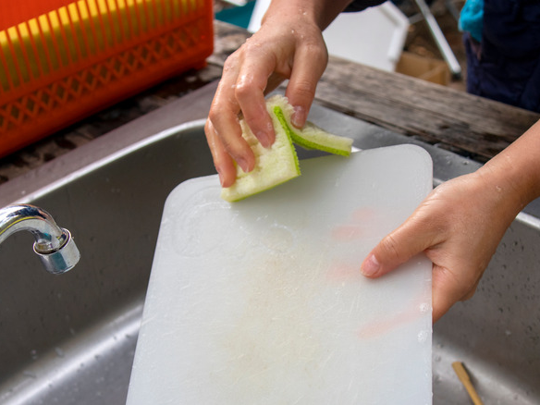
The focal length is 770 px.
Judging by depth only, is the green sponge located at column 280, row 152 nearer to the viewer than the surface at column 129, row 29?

Yes

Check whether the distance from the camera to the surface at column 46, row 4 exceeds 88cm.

No

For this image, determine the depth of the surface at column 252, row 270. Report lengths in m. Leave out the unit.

0.59

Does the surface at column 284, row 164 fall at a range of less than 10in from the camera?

No

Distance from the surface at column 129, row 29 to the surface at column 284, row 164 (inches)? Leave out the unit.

11

